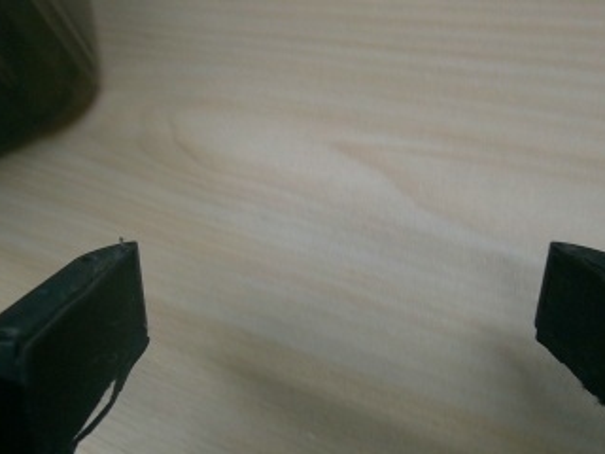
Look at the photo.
Pixel <190, 384> is more remote from the camera than pixel <551, 311> by 3.2 centimeters.
From the lens, pixel <214, 99> is about 16.4 centimeters away.
The distance from the camera to pixel <403, 398> is 10.4 centimeters.
The distance from the camera to pixel <473, 415> is 10.0 centimeters.
Of the two, pixel <511, 199> and pixel <114, 173>, the farther is pixel <114, 173>.
